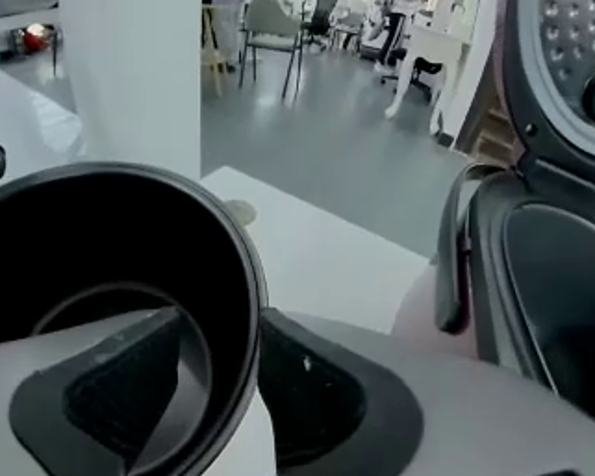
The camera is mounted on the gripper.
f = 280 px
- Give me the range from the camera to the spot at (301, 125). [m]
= 1.94
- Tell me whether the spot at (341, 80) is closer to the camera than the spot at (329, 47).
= Yes.
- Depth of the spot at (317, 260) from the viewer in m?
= 0.37
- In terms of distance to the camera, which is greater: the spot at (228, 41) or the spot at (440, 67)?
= spot at (440, 67)
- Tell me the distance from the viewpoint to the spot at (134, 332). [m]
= 0.08
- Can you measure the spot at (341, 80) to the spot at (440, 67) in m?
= 1.09
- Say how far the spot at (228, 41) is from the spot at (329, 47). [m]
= 2.64
